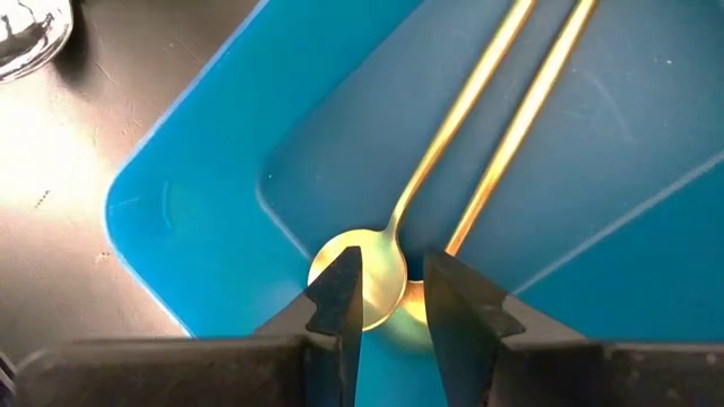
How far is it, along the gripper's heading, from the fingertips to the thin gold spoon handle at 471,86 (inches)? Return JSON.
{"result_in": 1.6}
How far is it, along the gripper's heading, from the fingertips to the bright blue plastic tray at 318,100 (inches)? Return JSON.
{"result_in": 2.0}
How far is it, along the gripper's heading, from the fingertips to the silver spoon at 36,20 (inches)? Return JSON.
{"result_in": 2.8}
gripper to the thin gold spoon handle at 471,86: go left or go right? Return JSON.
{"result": "right"}
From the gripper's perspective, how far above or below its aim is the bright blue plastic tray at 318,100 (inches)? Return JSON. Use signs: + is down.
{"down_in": -1.7}
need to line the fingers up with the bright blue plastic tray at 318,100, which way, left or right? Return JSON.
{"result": "left"}
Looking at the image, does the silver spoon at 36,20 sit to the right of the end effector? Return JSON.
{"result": false}
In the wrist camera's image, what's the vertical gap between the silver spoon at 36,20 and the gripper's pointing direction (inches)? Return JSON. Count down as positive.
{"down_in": -2.9}
